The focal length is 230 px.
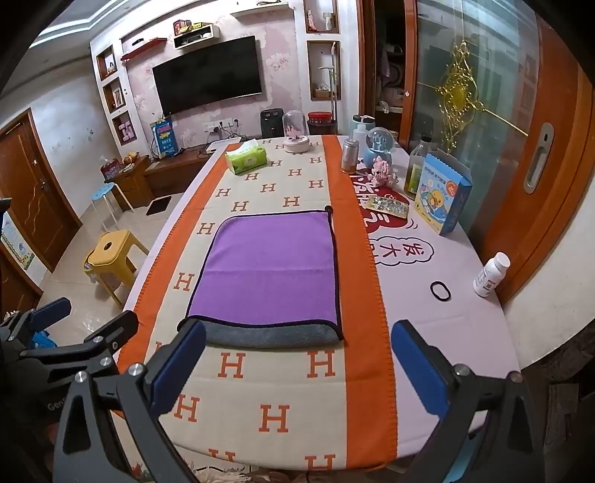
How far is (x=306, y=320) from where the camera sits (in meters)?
0.39

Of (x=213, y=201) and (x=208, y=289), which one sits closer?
(x=208, y=289)

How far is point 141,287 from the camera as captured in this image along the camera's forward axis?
0.46m

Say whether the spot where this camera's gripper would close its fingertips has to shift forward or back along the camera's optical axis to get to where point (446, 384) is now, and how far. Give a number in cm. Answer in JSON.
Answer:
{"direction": "back", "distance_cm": 6.9}

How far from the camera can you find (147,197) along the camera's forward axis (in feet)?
6.85

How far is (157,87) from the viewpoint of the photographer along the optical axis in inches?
59.57

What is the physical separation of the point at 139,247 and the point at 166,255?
1.00 meters

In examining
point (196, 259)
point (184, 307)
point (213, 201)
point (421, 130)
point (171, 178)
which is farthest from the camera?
point (171, 178)

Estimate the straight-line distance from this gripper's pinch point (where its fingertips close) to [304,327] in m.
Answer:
0.25

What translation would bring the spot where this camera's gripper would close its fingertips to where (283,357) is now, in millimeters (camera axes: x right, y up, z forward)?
(-26, -132, 219)

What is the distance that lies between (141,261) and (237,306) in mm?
1651

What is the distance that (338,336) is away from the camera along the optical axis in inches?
13.64

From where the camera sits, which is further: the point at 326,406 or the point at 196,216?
the point at 196,216

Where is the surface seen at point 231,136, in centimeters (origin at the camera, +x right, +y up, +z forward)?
(-71.3, 125.6, 210.8)

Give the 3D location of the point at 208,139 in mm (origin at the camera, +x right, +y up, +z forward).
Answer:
(-981, 1258, 2104)

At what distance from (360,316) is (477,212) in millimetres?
495

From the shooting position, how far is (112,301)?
4.298 ft

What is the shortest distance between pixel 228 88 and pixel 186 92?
1.487 feet

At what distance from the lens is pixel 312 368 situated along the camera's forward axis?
33.3cm

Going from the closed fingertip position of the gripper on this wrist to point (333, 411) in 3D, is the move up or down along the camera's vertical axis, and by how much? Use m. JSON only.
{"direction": "down", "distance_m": 0.198}

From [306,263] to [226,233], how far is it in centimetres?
22.2

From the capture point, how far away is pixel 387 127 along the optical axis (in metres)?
1.51

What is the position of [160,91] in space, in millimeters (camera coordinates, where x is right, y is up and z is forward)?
(-1429, 1697, 1559)

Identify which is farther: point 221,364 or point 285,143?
point 285,143

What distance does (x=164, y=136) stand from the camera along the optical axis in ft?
6.39

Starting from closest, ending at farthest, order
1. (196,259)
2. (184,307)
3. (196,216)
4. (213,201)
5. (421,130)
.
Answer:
(184,307), (196,259), (196,216), (213,201), (421,130)

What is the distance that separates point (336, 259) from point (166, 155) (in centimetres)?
252.2
